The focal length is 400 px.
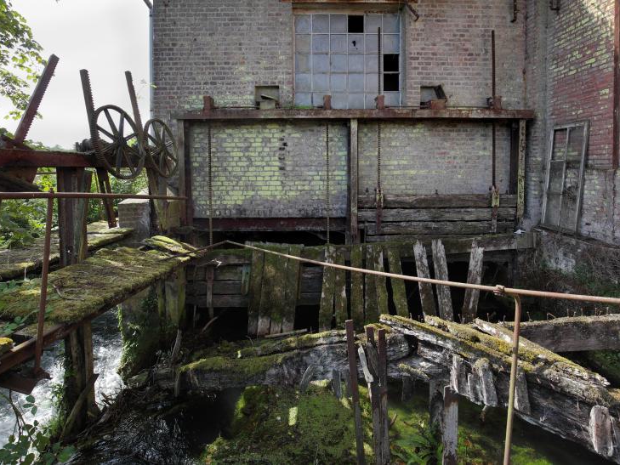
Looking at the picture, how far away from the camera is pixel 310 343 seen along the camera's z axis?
420 cm

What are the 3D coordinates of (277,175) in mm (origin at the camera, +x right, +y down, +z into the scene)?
(-669, -1179, 8192)

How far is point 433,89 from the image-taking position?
847 centimetres

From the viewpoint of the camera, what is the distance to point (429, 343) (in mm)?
3704

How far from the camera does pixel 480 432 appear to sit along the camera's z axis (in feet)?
16.8

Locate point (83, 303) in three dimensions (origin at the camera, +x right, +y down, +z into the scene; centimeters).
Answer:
(-195, 61, 341)

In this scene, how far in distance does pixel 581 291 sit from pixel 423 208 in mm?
3030

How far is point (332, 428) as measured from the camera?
511 cm

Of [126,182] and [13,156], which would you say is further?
[126,182]

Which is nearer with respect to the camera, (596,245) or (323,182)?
(596,245)

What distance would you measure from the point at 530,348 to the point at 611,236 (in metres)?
4.46

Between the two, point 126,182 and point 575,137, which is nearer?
point 575,137

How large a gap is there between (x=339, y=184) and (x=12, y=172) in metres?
5.62

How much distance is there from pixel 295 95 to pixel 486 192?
14.9ft

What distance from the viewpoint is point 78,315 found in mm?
3228

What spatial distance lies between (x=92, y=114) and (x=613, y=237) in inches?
311

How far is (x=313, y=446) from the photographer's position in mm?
4809

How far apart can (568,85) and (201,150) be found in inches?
280

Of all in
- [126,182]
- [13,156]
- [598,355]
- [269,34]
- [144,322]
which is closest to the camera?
[13,156]

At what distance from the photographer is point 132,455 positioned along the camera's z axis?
4.66 meters

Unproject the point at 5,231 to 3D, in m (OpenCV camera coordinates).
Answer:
(-6.31, -0.02, 8.18)

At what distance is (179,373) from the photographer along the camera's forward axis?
4587 millimetres

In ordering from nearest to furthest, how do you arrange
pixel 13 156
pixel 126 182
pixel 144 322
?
pixel 13 156 → pixel 144 322 → pixel 126 182
